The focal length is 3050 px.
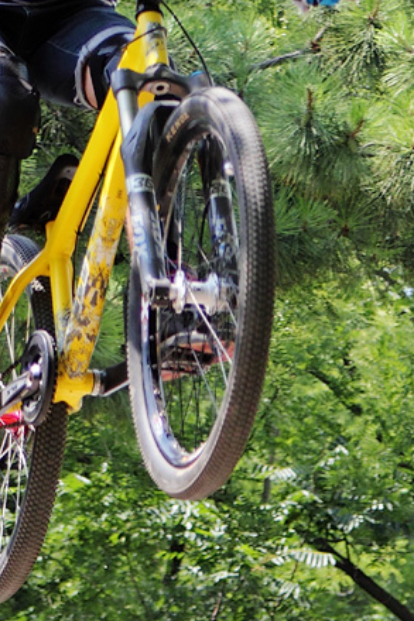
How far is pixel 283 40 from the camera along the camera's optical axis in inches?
479

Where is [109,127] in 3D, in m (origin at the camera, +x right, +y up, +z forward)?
(-0.19, 0.36, 5.93)

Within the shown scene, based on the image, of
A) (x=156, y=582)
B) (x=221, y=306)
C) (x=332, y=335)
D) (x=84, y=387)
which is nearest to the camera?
(x=221, y=306)

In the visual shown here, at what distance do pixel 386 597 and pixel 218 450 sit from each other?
1051 inches

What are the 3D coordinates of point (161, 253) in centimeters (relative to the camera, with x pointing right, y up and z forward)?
(-8, 10, 535)

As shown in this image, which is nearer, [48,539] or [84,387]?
[84,387]

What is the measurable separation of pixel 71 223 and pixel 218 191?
1342 mm

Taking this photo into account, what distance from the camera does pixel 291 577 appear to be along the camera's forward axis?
30.6 m

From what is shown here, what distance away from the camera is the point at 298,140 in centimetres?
1074

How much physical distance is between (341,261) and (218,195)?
6.85 m

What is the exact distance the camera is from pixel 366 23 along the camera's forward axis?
36.9 ft

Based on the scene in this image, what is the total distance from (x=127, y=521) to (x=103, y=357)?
52.0 ft

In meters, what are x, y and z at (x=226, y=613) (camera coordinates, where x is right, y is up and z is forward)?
(0.18, -2.78, 28.10)

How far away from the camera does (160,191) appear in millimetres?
5530

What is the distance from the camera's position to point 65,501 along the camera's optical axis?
89.1 feet

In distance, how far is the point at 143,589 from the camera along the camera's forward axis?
27232 millimetres

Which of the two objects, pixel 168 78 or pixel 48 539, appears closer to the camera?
pixel 168 78

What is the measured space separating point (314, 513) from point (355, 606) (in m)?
7.82

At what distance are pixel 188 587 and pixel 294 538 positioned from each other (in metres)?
1.09

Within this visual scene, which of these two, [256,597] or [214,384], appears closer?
[214,384]

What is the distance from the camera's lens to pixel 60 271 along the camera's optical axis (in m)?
6.72

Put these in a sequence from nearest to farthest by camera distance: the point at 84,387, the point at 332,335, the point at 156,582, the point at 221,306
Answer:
the point at 221,306 < the point at 84,387 < the point at 156,582 < the point at 332,335

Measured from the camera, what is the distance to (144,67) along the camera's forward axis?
581cm
